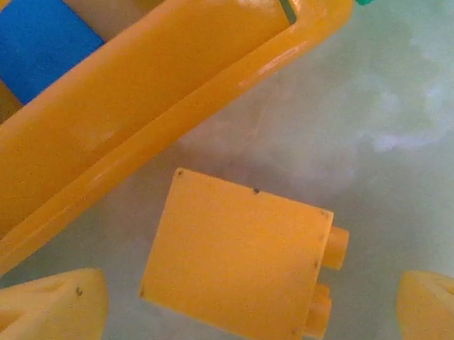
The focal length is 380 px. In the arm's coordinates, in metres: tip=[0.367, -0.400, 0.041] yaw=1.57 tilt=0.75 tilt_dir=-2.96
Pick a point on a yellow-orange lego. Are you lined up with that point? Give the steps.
Yellow-orange lego: pixel (241, 256)
Going straight down, the gripper lands at: (250, 264)
Offset right in the picture ≈ 0.000 m
Offset up in the picture ≈ 0.002 m
Picture right, in the arm's axes = (cos(yaw), sin(yaw)) = (cos(1.57), sin(1.57)) = (0.001, 1.000)
Picture up, in the arm's axes = (-sin(yaw), cos(yaw)) = (-1.000, 0.001)
Move = offset right × picture right + offset up × picture up = 0.000 × (0.001, 1.000) + 0.002 × (-1.000, 0.001) = (-0.002, 0.000) m
Target = tip + move = (0.367, -0.400) + (-0.002, 0.000) = (0.365, -0.400) m
Distance to move = √((-0.002)² + 0.000²) = 0.002 m
Lined up (within 0.02 m)? 0.002 < 0.02, so yes
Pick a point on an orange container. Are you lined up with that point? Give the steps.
Orange container: pixel (179, 78)
Going straight down, the gripper lands at: (250, 264)
Offset right in the picture ≈ -0.014 m
Offset up in the picture ≈ 0.042 m
Picture right, in the arm's axes = (cos(yaw), sin(yaw)) = (cos(1.57), sin(1.57)) = (0.001, 1.000)
Picture up, in the arm's axes = (-sin(yaw), cos(yaw)) = (-1.000, 0.001)
Move = offset right × picture right + offset up × picture up = -0.014 × (0.001, 1.000) + 0.042 × (-1.000, 0.001) = (-0.042, -0.014) m
Target = tip + move = (0.367, -0.400) + (-0.042, -0.014) = (0.325, -0.414) m
Distance to move = √((-0.042)² + (-0.014)²) = 0.044 m
Lined up (within 0.02 m)? 0.044 ≥ 0.02, so no
